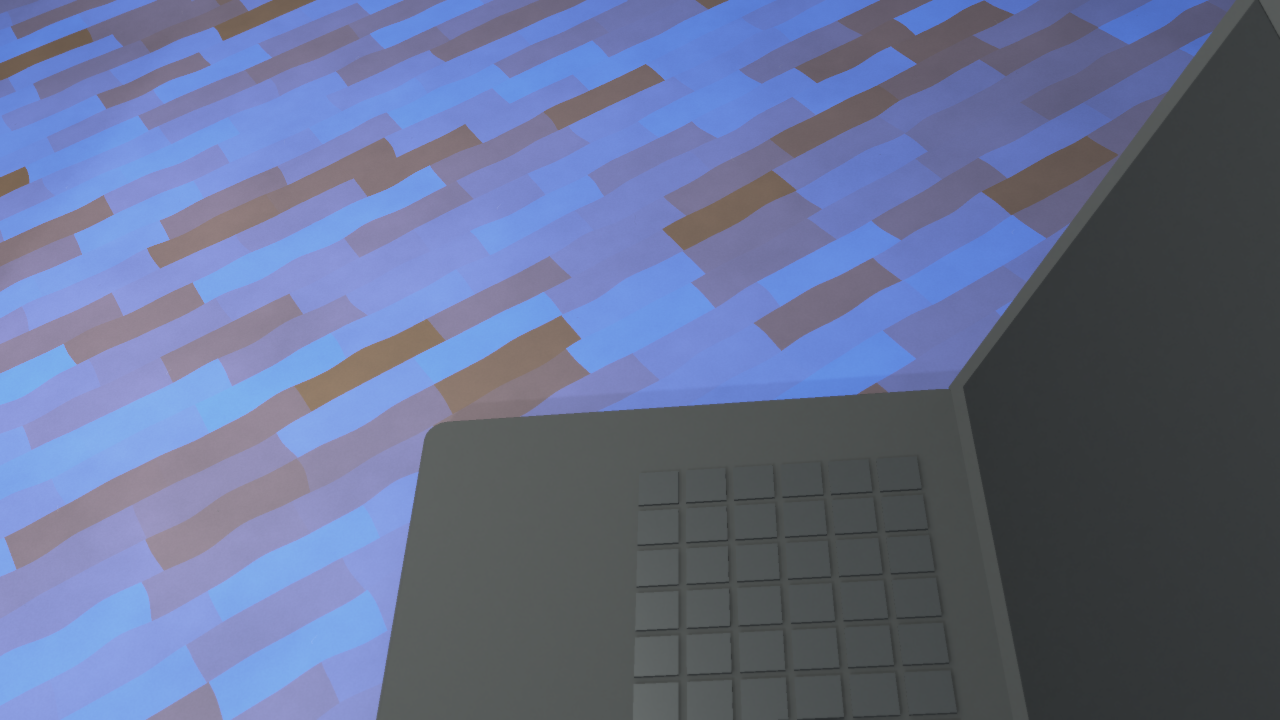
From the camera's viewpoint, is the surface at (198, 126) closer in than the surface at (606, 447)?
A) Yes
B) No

B

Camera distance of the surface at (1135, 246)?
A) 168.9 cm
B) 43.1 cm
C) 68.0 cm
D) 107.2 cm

B

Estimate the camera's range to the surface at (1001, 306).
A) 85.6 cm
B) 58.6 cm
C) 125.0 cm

B

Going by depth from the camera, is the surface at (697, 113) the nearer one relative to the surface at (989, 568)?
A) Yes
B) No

B

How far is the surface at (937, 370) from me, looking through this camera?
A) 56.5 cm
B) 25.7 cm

A

